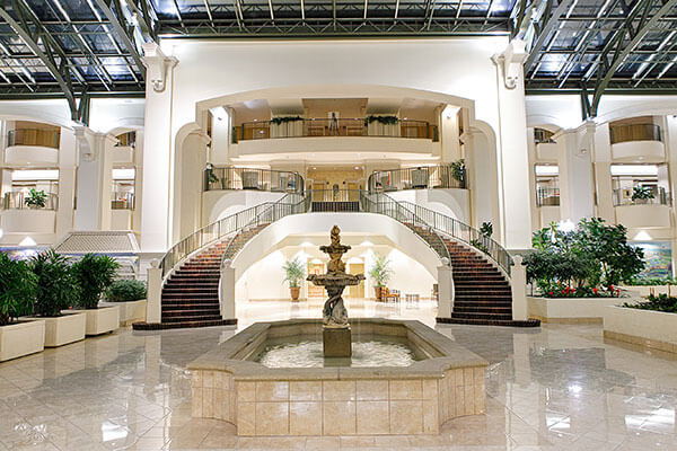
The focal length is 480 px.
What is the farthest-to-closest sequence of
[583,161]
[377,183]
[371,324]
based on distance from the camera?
[377,183]
[583,161]
[371,324]

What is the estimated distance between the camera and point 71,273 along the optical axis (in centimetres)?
1023

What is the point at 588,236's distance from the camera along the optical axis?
1558 cm

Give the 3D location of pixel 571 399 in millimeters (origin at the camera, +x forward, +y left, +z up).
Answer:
(5176, -2511, -1879)

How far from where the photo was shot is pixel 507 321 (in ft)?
39.6

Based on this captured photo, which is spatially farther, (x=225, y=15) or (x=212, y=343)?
(x=225, y=15)

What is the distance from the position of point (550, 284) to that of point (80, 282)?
1245 centimetres

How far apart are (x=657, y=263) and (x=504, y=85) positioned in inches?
504

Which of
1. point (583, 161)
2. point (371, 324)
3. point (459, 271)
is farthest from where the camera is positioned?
point (583, 161)

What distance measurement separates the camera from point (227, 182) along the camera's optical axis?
21.9 meters

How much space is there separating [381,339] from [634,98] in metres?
16.2

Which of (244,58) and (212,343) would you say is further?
(244,58)

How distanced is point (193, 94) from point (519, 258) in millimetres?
11171

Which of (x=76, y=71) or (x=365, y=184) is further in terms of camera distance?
(x=365, y=184)

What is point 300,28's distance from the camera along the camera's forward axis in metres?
15.2

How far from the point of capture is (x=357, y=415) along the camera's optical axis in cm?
407

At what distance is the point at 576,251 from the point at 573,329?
14.4 ft

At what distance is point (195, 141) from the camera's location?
20.3 m

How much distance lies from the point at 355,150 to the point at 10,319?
1648 centimetres

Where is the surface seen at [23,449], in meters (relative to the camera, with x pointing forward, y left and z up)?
(3.82, 2.51, -1.78)

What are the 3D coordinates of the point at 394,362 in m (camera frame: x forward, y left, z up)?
(6.09, -0.71, -1.74)

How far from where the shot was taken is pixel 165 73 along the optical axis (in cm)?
1555

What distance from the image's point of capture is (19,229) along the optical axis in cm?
2066
